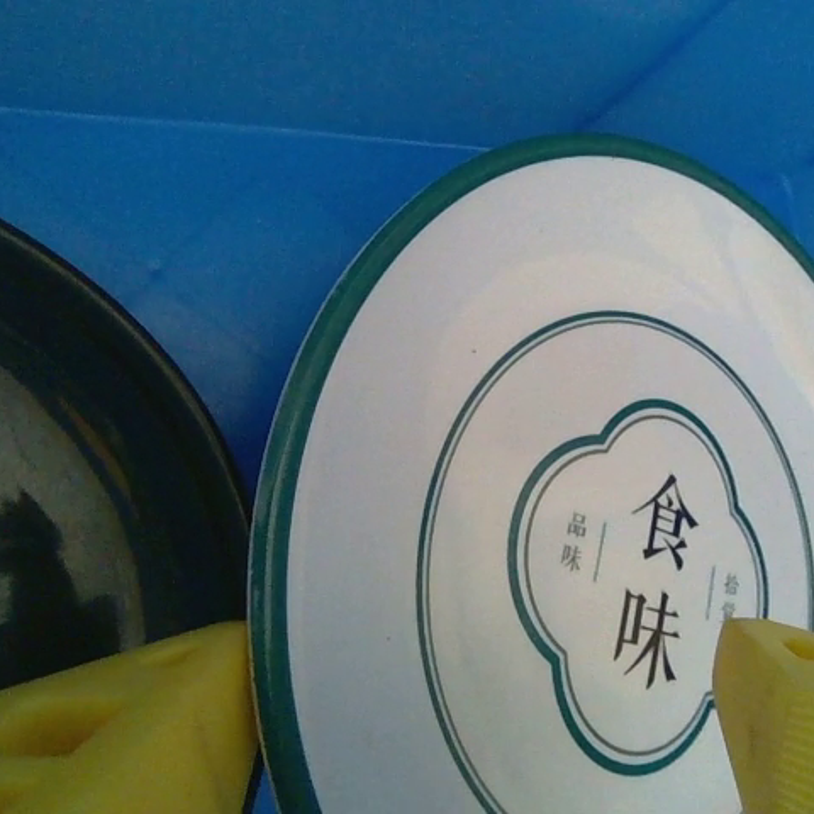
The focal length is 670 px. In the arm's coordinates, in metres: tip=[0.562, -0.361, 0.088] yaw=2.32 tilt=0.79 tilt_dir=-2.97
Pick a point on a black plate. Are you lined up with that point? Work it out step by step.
Black plate: at (56, 509)
Going straight down, the gripper lands at: (427, 633)
Gap right in the picture: about -0.057 m
Gap up in the picture: about 0.021 m
Picture right, in the arm's axes = (cos(yaw), sin(yaw)) = (cos(2.32), sin(2.32)) = (-0.681, 0.732)
Picture up, in the arm's axes = (-sin(yaw), cos(yaw)) = (-0.732, -0.681)
Move = gap right * picture right + gap up * picture up = -0.057 * (-0.681, 0.732) + 0.021 * (-0.732, -0.681) = (0.023, -0.056) m
Goal = tip + move = (0.562, -0.361) + (0.023, -0.056) = (0.585, -0.417) m
Length of the move = sqrt(0.023^2 + (-0.056)^2) = 0.061 m
Lined up (within 0.02 m)? 0.061 >= 0.02, so no
